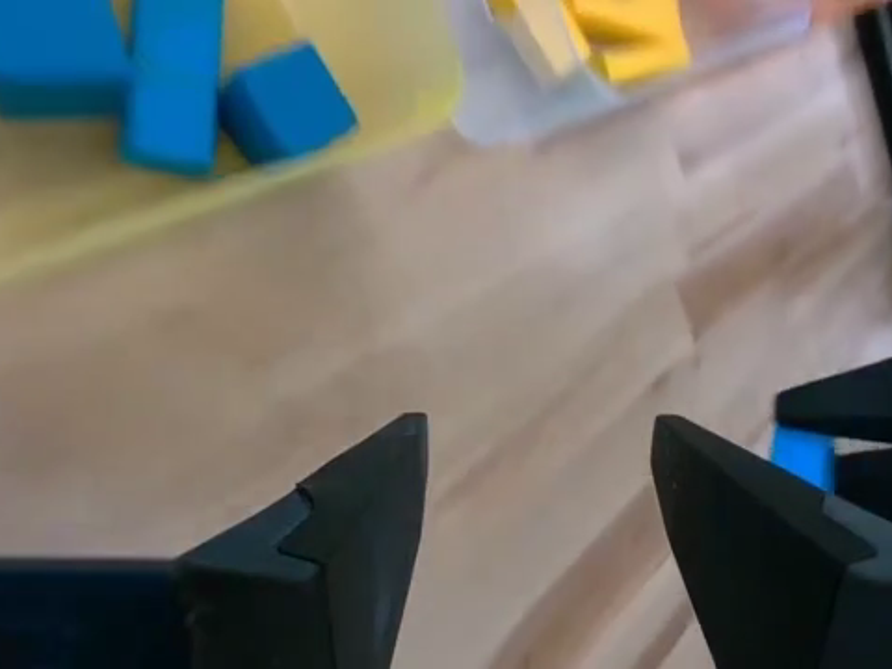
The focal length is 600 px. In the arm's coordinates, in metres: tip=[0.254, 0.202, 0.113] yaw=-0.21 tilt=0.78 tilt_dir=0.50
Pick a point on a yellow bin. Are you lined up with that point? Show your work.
Yellow bin: at (23, 197)
Where the gripper would land if it went straight down: (308, 432)
Error right in the picture ≈ -0.086 m
Error up in the picture ≈ 0.067 m
Picture right, in the arm's axes = (cos(yaw), sin(yaw)) = (cos(-0.21), sin(-0.21)) = (0.978, -0.208)
Picture up, in the arm's axes = (-sin(yaw), cos(yaw)) = (0.208, 0.978)
Move = error right × picture right + error up × picture up = -0.086 × (0.978, -0.208) + 0.067 × (0.208, 0.978) = (-0.070, 0.083) m
New position = tip + move = (0.254, 0.202) + (-0.070, 0.083) = (0.184, 0.285) m
Length of the move = √((-0.070)² + 0.083²) = 0.109 m
Lined up (within 0.02 m)? 0.109 ≥ 0.02, so no
